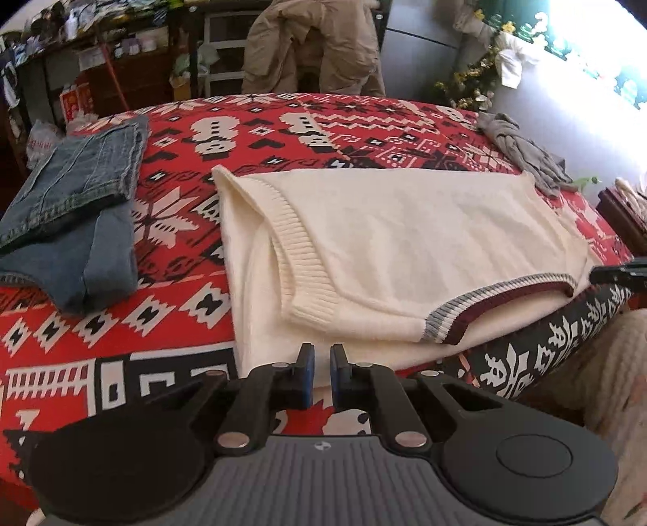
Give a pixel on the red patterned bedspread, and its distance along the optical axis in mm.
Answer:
(283, 134), 357 mm

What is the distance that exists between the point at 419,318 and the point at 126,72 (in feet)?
5.744

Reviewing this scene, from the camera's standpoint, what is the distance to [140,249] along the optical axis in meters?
0.208

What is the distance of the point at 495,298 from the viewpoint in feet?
0.667

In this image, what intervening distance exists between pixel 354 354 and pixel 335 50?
105.7 centimetres

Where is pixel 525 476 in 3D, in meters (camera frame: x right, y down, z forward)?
(0.041, 0.039, 0.041)

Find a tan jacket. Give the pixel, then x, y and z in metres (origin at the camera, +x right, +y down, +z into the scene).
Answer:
(316, 45), at (-0.029, -0.857, 0.844)

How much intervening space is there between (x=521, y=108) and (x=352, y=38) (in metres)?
0.937

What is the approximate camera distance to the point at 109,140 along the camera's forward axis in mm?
258

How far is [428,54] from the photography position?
1.256m

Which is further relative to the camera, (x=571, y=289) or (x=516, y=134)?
(x=516, y=134)

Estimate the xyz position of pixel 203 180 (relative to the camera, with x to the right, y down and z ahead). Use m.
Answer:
(-0.121, -0.102, 0.273)

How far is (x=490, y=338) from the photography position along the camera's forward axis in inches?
7.66

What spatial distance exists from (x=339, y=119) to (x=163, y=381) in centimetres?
42.2

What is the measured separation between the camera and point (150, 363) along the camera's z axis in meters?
0.156

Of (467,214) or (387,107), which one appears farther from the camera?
(387,107)

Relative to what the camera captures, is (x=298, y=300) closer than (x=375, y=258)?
Yes

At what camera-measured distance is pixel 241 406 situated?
0.238ft

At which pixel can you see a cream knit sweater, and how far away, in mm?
(404,235), 235 mm

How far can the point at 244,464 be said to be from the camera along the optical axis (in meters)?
0.051
